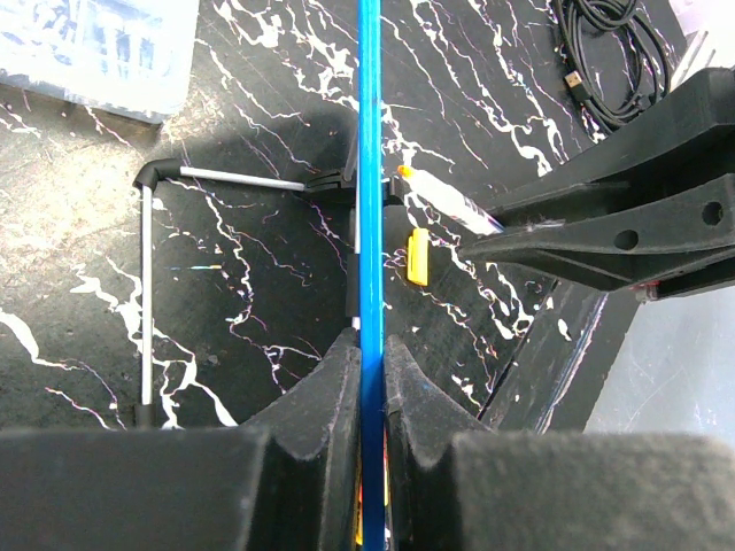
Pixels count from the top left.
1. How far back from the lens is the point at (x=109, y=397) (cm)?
approximately 26.2 cm
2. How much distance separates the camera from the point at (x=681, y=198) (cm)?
approximately 16.6 cm
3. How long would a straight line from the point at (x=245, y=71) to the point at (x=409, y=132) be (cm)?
approximately 13.0 cm
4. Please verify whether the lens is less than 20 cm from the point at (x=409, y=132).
no
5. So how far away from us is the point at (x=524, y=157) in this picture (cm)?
approximately 45.5 cm
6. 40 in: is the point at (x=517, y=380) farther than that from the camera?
no
